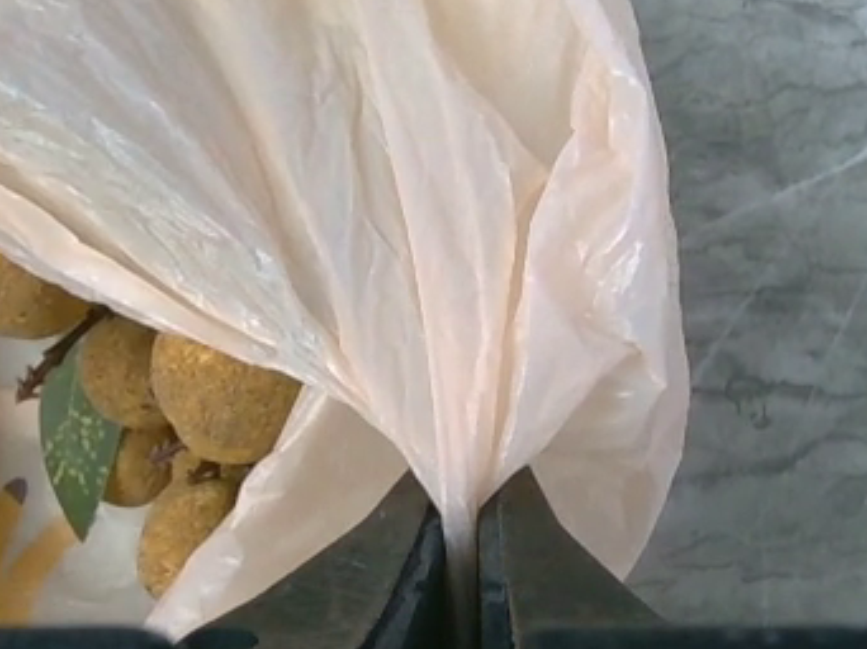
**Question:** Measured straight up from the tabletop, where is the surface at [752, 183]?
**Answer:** 0.0 centimeters.

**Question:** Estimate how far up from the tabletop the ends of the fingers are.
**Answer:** 9.4 centimeters.

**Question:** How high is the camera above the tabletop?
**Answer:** 24.0 centimeters.

